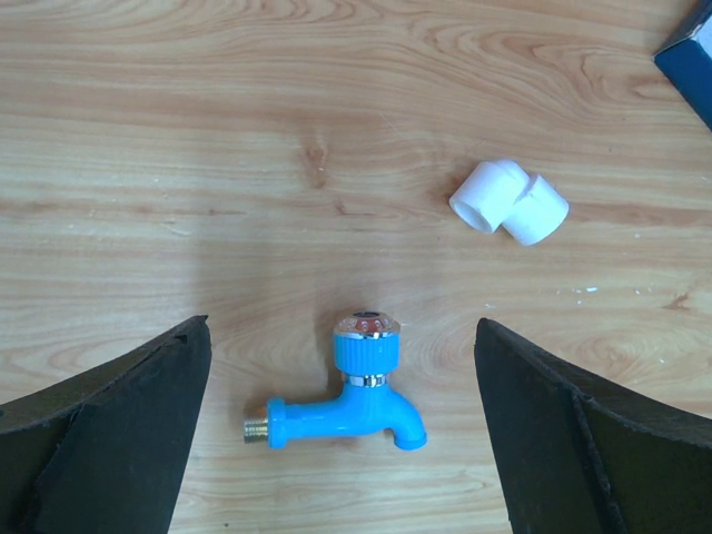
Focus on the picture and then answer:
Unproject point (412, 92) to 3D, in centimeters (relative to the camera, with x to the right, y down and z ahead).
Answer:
(3.5, -11.1, 30.8)

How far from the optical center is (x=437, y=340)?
309 millimetres

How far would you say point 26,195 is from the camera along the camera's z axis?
255 millimetres

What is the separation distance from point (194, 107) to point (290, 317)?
0.14 metres

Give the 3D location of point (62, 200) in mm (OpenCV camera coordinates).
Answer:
(-161, -36, 259)

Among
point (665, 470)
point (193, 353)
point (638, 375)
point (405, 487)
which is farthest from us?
point (638, 375)

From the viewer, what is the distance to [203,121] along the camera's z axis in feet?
0.91

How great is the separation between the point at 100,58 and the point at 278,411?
220 mm

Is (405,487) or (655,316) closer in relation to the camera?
(405,487)

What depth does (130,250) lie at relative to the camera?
10.50 inches

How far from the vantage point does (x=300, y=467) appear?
286mm

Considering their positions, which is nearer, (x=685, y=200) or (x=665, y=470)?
(x=665, y=470)

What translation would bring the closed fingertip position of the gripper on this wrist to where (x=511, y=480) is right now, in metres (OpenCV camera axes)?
(0.042, 0.033, -0.033)

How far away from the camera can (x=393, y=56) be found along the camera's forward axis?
0.31 metres

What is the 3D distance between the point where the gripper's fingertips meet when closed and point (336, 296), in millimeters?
145

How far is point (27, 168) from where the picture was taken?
0.26 meters

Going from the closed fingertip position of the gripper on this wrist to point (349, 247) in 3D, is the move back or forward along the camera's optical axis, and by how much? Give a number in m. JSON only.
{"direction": "forward", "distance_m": 0.147}

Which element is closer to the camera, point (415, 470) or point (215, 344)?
point (215, 344)

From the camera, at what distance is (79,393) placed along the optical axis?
0.279 ft

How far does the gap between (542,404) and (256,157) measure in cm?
22.9

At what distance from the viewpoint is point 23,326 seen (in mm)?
253

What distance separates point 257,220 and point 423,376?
0.14 meters

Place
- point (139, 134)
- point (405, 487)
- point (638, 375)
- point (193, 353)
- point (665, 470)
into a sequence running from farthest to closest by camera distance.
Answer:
point (638, 375) > point (405, 487) > point (139, 134) > point (193, 353) > point (665, 470)

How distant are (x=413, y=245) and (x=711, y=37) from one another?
245 millimetres

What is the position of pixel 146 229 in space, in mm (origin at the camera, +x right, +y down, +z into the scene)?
(-119, -21, 269)

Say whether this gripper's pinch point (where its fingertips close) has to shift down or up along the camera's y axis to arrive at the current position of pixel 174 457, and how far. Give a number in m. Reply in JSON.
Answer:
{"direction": "down", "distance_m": 0.029}

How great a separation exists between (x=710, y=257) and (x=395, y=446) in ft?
0.90
